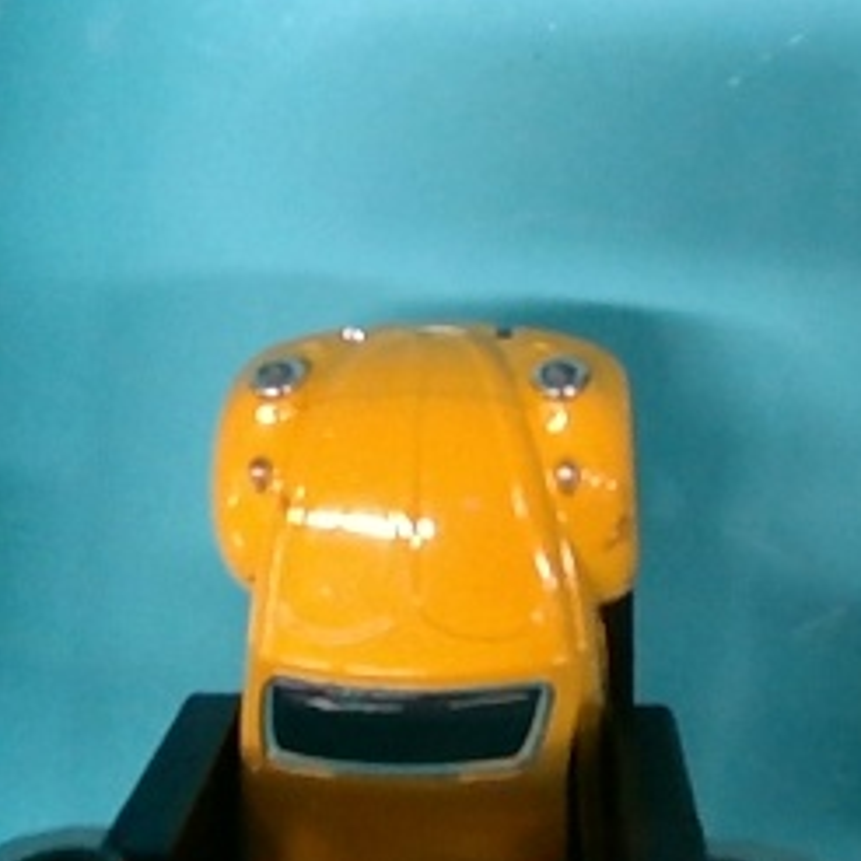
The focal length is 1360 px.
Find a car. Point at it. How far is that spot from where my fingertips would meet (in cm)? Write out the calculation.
Where the fingertips would meet: at (426, 825), depth ≈ 16.4 cm
Car: at (418, 481), depth ≈ 13.9 cm
Forward = object depth − fingertip depth = 13.9 − 16.4 = -2.5 cm
Right of the fingertips ≈ 0.1 cm
Down from the fingertips ≈ -4.5 cm
Total distance = √(forward² + right² + down²) = √((-2.5)² + 0.1² + (-4.5)²) = 5.1 cm
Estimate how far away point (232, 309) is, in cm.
20.4
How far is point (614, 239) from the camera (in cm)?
19.0
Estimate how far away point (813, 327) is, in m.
0.189
